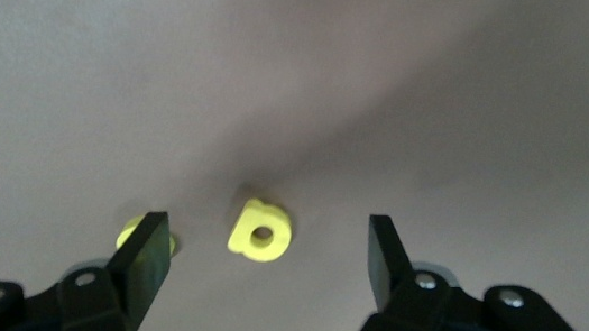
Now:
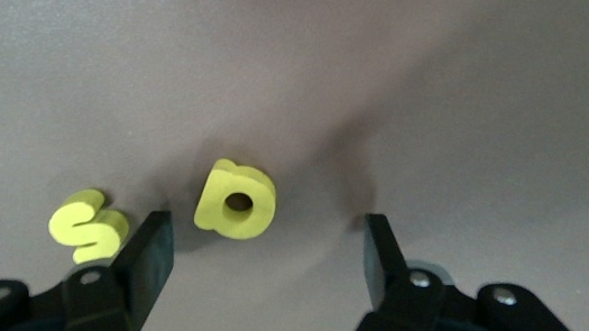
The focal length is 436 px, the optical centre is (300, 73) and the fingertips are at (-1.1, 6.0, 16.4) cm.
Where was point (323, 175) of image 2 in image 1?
[333, 202]
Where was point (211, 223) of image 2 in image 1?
[240, 248]
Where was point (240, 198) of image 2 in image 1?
[264, 230]
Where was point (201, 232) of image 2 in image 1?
[232, 255]
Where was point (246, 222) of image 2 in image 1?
[268, 248]
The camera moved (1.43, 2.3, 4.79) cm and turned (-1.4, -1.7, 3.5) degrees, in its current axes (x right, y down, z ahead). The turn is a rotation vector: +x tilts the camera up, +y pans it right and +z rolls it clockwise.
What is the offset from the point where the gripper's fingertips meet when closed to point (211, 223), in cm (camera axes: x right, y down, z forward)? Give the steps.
Match in image 1: (240, 248)
Lens distortion: small
With the camera's turn undone = (240, 248) rotated by (1.4, 1.7, -3.5) degrees = (264, 238)
Parallax in x = 264 − 211 = 53 px
Pixels from centre = 264 − 300 = -36 px
Depth = (focal length × move right − pixels from centre × move ahead) ÷ parallax = (436 × 1.43 − (-36) × 4.79) ÷ 53 = (623.48 − (-172.44)) ÷ 53 = 795.92 ÷ 53 = 15.0 cm
Right of the camera = (x − centre x) × depth ÷ focal length = (211 − 300) × 15.0 ÷ 436 = -3.1 cm
Down from the camera = (y − centre y) × depth ÷ focal length = (223 − 73) × 15.0 ÷ 436 = 5.2 cm
From the fingertips = (right, down, depth) − fingertips = (-3.1, 5.2, 15.0) − (-1.1, 6.0, 16.4) = (-2.0, -0.8, -1.4) cm
Would the fingertips close on that exact spot? yes
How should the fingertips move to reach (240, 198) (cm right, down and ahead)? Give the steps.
Match in image 1: (264, 230)
Lens distortion: small
With the camera's turn undone = (264, 230) rotated by (1.4, 1.7, -3.5) degrees = (286, 219)
Parallax in x = 286 − 240 = 46 px
Pixels from centre = 286 − 300 = -14 px
Depth = (focal length × move right − pixels from centre × move ahead) ÷ parallax = (436 × 1.43 − (-14) × 4.79) ÷ 46 = (623.48 − (-67.06)) ÷ 46 = 690.54 ÷ 46 = 15.0 cm
Right of the camera = (x − centre x) × depth ÷ focal length = (240 − 300) × 15.0 ÷ 436 = -2.1 cm
Down from the camera = (y − centre y) × depth ÷ focal length = (198 − 73) × 15.0 ÷ 436 = 4.3 cm
From the fingertips = (right, down, depth) − fingertips = (-2.1, 4.3, 15.0) − (-1.1, 6.0, 16.4) = (-1.0, -1.7, -1.4) cm
Would the fingertips close on that exact spot? no
